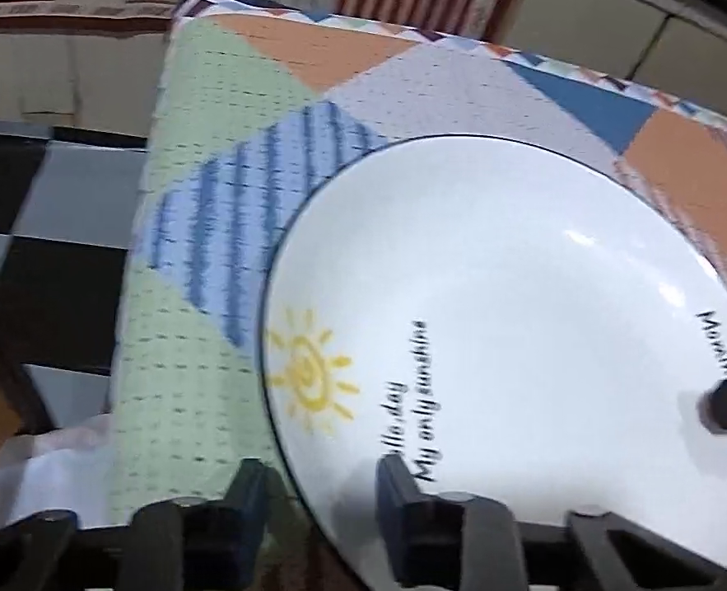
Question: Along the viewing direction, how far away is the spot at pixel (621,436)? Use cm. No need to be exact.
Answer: ~21cm.

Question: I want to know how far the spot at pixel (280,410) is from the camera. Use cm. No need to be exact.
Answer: ~15cm.

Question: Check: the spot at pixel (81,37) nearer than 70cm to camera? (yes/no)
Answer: No.

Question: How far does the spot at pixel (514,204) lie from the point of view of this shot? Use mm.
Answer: ~242mm.

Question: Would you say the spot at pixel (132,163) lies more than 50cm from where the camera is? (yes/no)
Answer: Yes.

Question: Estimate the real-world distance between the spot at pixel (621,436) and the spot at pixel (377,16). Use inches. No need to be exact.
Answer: ~41in.

